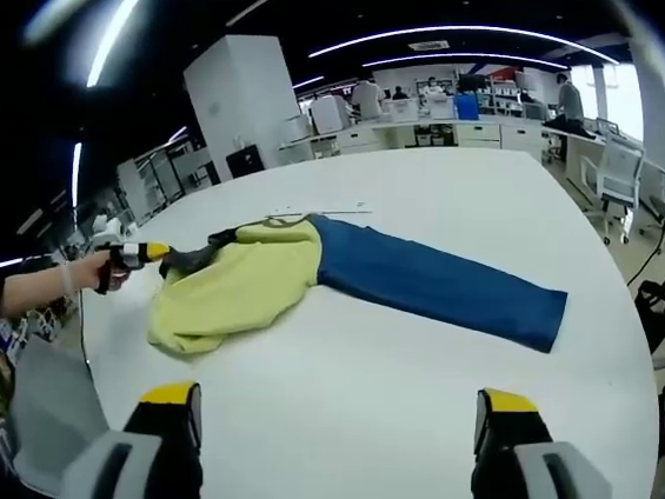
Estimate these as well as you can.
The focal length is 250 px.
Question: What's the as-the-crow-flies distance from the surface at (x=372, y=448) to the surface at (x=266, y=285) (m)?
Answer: 0.253 metres

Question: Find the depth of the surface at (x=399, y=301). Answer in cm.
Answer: 26.0 centimetres

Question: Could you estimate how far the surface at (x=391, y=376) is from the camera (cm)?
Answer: 19.0 centimetres

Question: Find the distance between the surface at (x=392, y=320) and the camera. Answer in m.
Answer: 0.242 metres

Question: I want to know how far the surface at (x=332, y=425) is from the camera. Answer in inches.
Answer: 6.5 inches

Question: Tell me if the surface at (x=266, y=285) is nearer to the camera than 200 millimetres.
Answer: No

